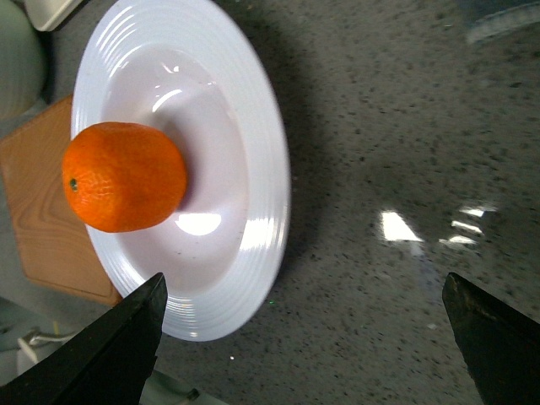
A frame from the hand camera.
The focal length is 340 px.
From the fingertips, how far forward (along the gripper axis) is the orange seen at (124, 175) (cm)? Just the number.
9.4

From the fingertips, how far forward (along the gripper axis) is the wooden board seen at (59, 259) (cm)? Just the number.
22.7

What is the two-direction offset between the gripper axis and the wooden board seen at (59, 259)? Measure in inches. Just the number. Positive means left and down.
[10.0, 7.0]

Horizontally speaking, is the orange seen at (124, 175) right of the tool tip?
no

